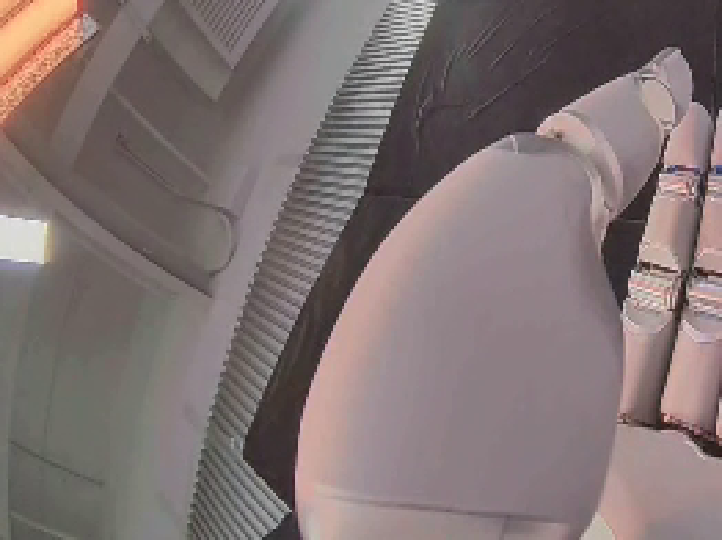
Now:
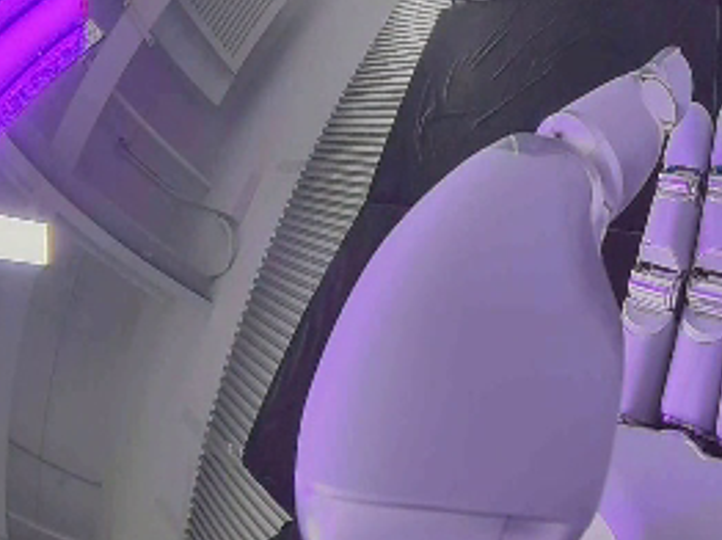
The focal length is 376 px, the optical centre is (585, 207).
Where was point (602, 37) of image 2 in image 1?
[600, 25]
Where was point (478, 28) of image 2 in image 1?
[475, 18]
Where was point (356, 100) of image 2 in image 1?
[354, 92]
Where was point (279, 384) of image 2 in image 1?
[279, 377]
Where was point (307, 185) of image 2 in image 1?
[305, 178]
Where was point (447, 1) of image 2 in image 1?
out of view
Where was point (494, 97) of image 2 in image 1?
[492, 87]
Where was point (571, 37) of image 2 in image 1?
[569, 25]
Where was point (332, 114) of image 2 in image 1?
[329, 107]
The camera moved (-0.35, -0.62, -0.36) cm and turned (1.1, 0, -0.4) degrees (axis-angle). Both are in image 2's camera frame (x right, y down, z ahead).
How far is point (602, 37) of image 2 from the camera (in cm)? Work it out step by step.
In image 1: (600, 25)
Lens distortion: too large to triangulate
Depth by eye ≈ 112.0 cm
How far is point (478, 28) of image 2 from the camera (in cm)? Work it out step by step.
In image 1: (475, 18)
Lens distortion: too large to triangulate
Depth by eye ≈ 128.9 cm
